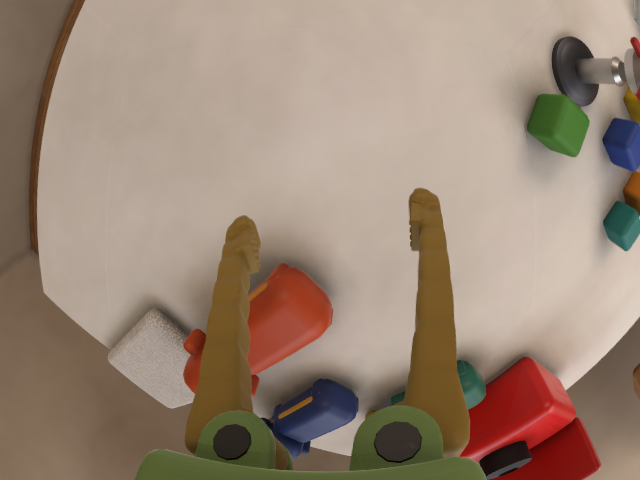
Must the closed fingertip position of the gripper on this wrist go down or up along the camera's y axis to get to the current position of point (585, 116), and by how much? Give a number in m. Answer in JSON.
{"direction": "up", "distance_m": 0.100}

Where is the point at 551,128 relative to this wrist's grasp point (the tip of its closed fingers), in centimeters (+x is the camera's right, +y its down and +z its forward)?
(19.4, -8.4, -0.8)

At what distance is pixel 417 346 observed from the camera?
65 millimetres

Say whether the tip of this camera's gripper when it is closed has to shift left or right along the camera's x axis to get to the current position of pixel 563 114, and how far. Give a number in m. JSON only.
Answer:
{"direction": "right", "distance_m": 0.204}

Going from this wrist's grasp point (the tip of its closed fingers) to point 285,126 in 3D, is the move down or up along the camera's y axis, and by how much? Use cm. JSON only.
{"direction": "up", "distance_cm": 8.7}

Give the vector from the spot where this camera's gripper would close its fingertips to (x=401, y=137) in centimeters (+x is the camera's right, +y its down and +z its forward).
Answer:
(6.5, -7.7, 5.2)

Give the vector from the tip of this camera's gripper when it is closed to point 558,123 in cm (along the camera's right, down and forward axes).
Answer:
(19.9, -8.7, -1.5)

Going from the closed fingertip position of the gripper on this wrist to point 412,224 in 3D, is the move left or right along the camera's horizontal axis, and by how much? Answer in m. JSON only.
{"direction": "right", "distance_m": 0.038}

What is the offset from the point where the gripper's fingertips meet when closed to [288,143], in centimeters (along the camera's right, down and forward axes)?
(-3.6, -7.3, 6.1)

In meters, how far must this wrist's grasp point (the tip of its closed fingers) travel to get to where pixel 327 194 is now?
0.085

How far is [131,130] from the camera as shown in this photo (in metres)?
0.230

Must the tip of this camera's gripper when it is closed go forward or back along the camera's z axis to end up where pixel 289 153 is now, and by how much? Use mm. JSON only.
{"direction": "forward", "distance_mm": 65}

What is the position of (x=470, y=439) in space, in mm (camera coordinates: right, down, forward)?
(250, 331, 322)

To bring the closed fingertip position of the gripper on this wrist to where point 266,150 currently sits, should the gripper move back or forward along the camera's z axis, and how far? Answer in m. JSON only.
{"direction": "forward", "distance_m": 0.064}

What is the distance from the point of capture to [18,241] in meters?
1.091

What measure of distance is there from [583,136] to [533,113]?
56mm

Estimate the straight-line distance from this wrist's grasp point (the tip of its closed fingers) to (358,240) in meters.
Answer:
0.105

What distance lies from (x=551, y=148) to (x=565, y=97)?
0.060m

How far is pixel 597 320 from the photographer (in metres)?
0.315

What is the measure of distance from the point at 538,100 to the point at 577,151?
0.203 ft
